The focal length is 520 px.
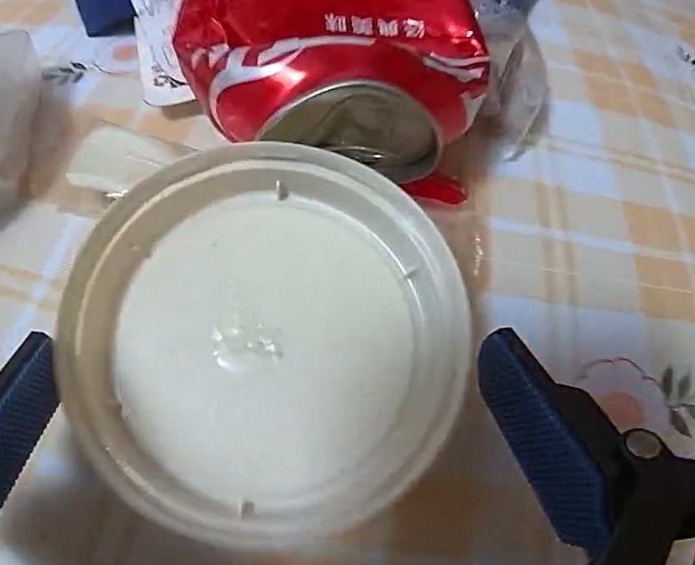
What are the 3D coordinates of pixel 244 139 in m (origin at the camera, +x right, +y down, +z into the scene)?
(-0.026, -0.036, 0.127)

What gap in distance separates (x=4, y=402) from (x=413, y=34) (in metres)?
0.150

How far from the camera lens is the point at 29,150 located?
0.517 ft

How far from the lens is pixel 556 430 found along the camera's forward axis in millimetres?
85

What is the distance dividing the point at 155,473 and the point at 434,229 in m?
0.088

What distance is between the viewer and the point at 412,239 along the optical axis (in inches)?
4.95

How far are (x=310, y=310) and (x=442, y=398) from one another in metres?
0.038

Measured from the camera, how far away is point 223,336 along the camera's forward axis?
12.3 cm

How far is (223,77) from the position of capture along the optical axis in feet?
0.392

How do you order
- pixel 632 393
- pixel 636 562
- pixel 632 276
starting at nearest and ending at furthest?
1. pixel 636 562
2. pixel 632 393
3. pixel 632 276

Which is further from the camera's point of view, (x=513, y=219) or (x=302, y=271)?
(x=513, y=219)

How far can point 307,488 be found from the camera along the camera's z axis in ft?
0.375

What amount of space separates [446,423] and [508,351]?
22 mm

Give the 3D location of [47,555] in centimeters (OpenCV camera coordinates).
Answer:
(-6.6, 6.9, 9.5)

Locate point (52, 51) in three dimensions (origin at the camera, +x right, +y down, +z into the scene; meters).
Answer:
(-0.133, -0.102, 0.190)

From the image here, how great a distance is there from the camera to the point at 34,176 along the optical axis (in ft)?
0.498

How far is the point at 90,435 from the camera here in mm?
106

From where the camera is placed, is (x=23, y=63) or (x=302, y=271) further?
(x=23, y=63)

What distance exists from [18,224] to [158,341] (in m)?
0.070

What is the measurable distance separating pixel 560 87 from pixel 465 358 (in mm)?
152

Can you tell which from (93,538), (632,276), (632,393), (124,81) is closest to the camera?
(93,538)

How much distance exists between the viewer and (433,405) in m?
0.118

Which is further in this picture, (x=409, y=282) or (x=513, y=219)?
(x=513, y=219)
